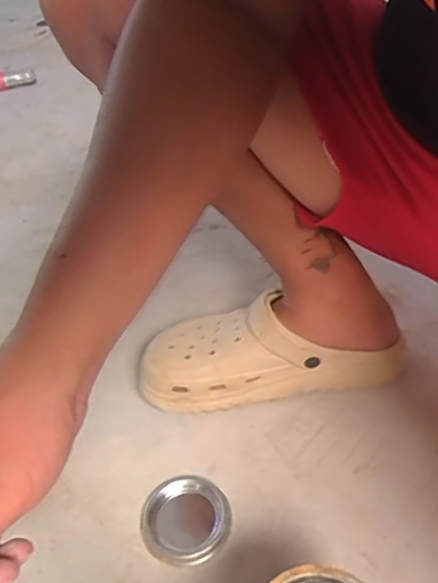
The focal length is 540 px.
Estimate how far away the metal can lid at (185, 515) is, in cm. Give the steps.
Edge pixels: (139, 521), (232, 521)
Physical size ≈ 8.1 cm
Apparent size = 232 - 139 = 93 px
Distance from the camera = focal length · physical size / apparent size = 540 · 8.1 / 93 = 47.0 cm
